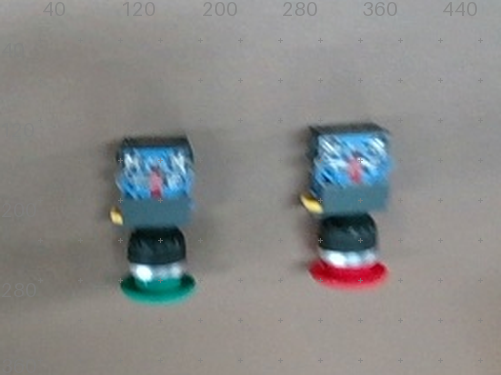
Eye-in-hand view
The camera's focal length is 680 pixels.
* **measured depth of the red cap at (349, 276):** 33.8 cm
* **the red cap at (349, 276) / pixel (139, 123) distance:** 12.7 cm
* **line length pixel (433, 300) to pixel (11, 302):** 22.5 cm
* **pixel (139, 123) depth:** 32.7 cm
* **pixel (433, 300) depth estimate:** 37.5 cm
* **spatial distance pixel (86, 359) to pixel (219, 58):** 17.6 cm
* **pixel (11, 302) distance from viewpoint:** 34.5 cm
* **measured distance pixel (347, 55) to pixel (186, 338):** 16.9 cm
